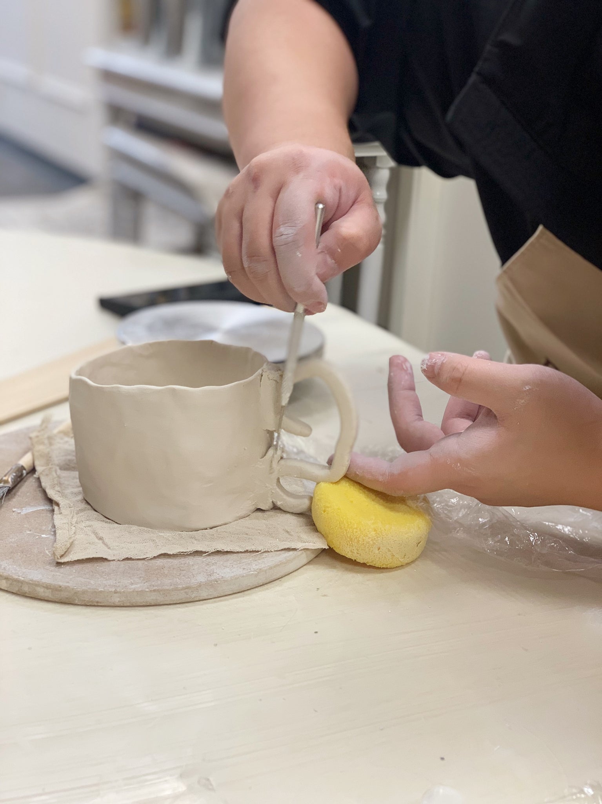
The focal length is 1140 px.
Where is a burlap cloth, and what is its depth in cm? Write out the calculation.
Pixel: (147, 542)
Opposite edges: (48, 496), (322, 547)
Size in the image = sqrt((322 - 48)**2 + (547 - 496)**2) = 279 px
True size ~ 14.8 cm
Distance from the camera = focal length * true size / size in the image = 1140 * 14.8 / 279 = 60.5 cm
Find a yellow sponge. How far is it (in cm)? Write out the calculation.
Pixel: (369, 524)
Opposite edges: (313, 501), (424, 546)
Size in the image = sqrt((424 - 313)**2 + (546 - 501)**2) = 120 px
True size ~ 6.3 cm
Distance from the camera = focal length * true size / size in the image = 1140 * 6.3 / 120 = 59.9 cm
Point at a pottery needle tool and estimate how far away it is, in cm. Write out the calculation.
Pixel: (295, 343)
Opposite edges: (273, 457), (321, 203)
Size in the image = sqrt((321 - 273)**2 + (457 - 203)**2) = 258 px
True size ~ 13.7 cm
Distance from the camera = focal length * true size / size in the image = 1140 * 13.7 / 258 = 60.5 cm
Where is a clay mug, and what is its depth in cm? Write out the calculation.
Pixel: (192, 435)
Opposite edges: (74, 432), (353, 437)
Size in the image = sqrt((353 - 74)**2 + (437 - 432)**2) = 279 px
True size ~ 14.8 cm
Distance from the camera = focal length * true size / size in the image = 1140 * 14.8 / 279 = 60.5 cm
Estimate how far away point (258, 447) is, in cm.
61.5
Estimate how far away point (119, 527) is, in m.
0.605
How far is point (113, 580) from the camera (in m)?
0.570
